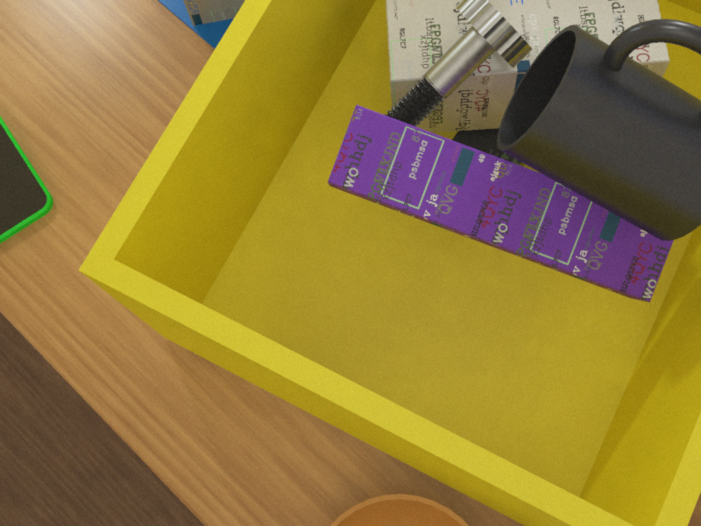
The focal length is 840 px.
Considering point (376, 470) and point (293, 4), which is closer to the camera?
point (293, 4)

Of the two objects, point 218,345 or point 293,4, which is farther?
point 293,4

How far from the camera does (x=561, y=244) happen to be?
18.01 inches

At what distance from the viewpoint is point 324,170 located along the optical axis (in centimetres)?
59.6

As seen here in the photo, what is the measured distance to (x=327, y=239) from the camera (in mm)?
582

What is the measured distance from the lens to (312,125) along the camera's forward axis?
1.986ft

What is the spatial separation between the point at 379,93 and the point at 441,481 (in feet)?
0.90

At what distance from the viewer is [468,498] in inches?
21.16

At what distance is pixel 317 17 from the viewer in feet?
1.72

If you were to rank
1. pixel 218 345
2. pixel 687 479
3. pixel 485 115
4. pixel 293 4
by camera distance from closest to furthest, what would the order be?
pixel 687 479 < pixel 218 345 < pixel 293 4 < pixel 485 115

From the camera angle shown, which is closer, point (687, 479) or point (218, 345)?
point (687, 479)

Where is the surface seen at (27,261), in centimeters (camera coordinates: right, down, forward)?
(-22.6, -0.1, 58.9)

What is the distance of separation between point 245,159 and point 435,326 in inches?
6.58

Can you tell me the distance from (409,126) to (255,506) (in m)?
0.26

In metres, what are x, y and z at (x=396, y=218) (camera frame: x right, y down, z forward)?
(0.032, -0.031, 0.584)

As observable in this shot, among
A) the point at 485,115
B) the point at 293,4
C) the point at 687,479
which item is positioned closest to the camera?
the point at 687,479

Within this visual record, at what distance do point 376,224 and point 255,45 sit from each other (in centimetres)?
17.4

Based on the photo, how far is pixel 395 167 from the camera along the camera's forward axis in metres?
0.46

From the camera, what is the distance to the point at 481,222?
0.46m

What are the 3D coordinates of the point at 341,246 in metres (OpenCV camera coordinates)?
(-0.006, -0.011, 0.580)

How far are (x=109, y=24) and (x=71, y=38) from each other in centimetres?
3.0

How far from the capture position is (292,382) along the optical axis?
1.302 ft

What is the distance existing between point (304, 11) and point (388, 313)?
20.1 centimetres
